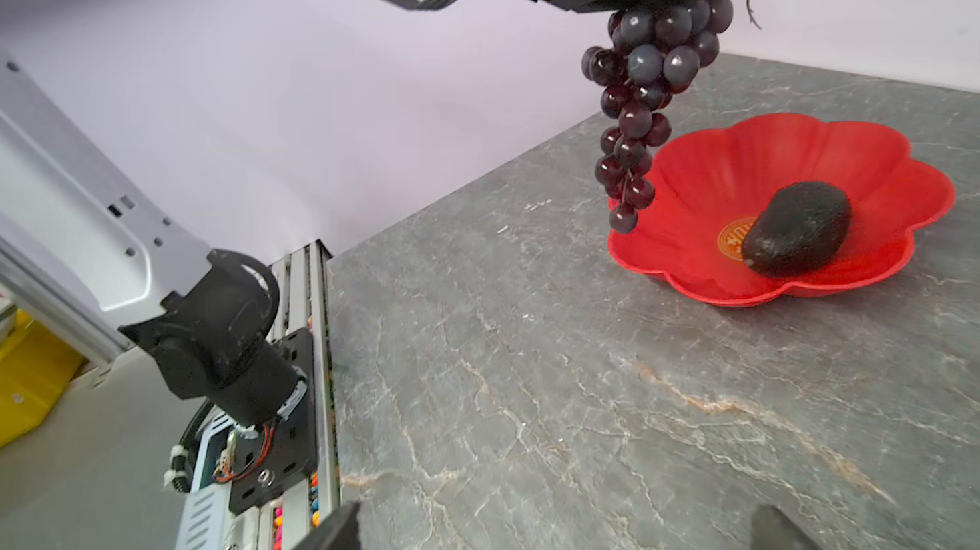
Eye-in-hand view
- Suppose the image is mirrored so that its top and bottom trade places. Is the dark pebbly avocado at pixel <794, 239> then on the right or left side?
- Right.
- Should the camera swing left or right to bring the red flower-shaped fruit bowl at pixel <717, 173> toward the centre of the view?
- Right.
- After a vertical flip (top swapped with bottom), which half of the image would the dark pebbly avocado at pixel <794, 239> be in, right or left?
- Right.
